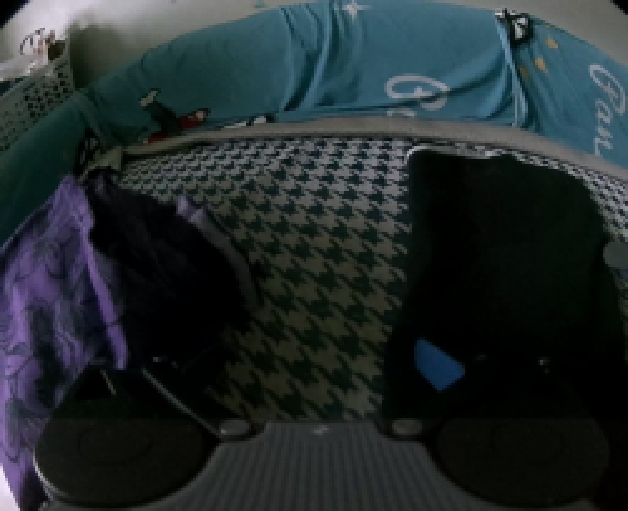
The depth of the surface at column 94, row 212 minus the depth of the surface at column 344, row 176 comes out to -11.3cm.
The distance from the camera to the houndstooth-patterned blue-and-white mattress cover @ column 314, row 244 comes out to 22.1cm.
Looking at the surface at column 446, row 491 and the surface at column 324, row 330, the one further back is the surface at column 324, row 330.
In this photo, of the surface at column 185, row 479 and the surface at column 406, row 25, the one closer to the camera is the surface at column 185, row 479.
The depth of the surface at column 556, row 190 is 17.8cm.
